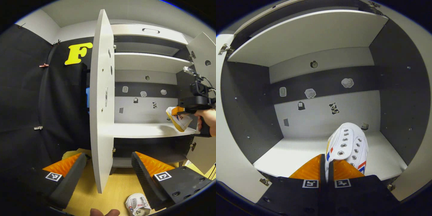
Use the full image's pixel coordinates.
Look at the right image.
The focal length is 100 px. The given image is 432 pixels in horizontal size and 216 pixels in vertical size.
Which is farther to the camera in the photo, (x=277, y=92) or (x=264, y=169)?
(x=277, y=92)

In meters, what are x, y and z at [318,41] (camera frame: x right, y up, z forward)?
(-0.020, 0.265, 0.258)

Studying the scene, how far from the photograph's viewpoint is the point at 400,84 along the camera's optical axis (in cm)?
17.6

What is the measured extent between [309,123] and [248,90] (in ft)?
1.021

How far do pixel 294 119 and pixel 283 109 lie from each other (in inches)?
3.16

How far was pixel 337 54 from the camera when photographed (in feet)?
1.128

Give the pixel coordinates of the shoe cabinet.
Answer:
(309, 33)

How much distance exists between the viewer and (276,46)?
0.736 ft

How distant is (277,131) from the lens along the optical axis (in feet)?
1.445

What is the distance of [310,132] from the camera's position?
44.1 cm

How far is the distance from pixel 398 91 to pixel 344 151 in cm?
21.9

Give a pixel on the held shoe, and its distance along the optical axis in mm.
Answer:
[348,143], 130 mm

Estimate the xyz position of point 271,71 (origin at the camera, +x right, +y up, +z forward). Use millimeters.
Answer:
(-267, 214, 408)

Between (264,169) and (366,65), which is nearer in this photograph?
(264,169)

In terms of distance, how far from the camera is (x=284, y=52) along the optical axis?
301mm

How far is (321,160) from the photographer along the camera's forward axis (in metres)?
0.115

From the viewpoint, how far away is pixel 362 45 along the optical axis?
0.985ft

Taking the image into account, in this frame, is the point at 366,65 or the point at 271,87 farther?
the point at 271,87

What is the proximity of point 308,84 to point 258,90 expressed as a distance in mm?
228
